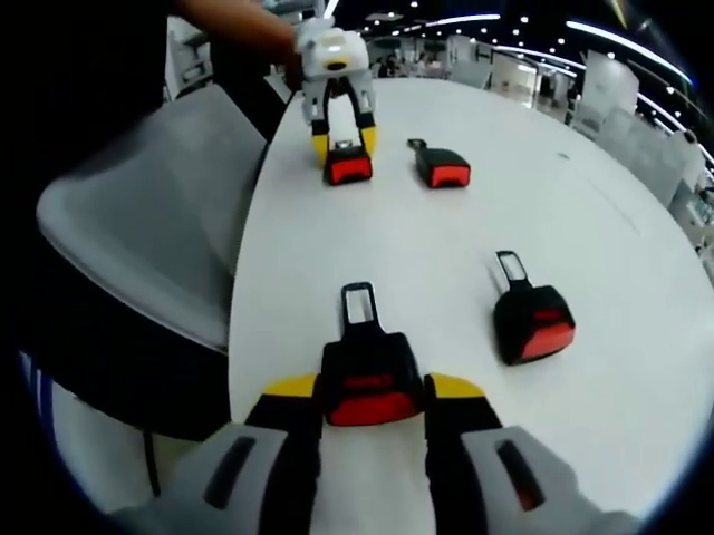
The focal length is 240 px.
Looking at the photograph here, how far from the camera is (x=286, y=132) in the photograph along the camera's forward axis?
17.89 inches

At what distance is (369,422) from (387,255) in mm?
125

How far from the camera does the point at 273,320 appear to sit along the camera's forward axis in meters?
0.158

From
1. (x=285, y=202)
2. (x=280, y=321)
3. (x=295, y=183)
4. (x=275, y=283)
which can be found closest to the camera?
(x=280, y=321)

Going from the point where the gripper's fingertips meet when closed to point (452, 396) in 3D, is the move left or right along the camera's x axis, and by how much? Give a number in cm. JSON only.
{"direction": "right", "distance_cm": 3.1}

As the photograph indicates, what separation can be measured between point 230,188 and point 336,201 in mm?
167

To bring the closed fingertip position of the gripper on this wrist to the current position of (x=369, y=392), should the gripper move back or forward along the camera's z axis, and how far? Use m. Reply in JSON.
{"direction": "back", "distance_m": 0.029}

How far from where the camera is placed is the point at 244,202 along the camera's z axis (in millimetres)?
300

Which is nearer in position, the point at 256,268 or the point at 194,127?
the point at 256,268

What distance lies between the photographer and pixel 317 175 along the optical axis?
0.285 meters

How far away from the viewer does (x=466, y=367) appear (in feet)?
0.415

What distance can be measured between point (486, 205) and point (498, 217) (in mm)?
21

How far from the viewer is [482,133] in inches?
14.93

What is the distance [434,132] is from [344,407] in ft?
1.479

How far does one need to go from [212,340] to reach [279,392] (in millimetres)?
104

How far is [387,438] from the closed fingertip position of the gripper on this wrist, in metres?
0.037

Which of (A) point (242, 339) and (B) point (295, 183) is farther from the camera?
(B) point (295, 183)

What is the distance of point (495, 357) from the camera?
0.418 ft

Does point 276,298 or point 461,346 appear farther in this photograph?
point 276,298

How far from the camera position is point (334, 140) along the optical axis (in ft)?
1.202

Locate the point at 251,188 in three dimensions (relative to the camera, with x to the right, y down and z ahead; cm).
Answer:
(-18.2, -13.3, 32.8)

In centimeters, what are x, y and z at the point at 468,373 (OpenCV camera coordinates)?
(6.2, 6.2, 12.4)

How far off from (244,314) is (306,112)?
254 mm

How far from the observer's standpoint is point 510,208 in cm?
21.7

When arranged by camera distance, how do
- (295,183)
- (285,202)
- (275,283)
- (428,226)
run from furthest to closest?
(295,183) > (285,202) > (428,226) > (275,283)

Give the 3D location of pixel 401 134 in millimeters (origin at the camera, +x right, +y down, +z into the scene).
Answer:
(64, -247, 366)

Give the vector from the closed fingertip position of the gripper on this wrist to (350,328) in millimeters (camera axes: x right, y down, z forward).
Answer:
(-13, -28, 13)
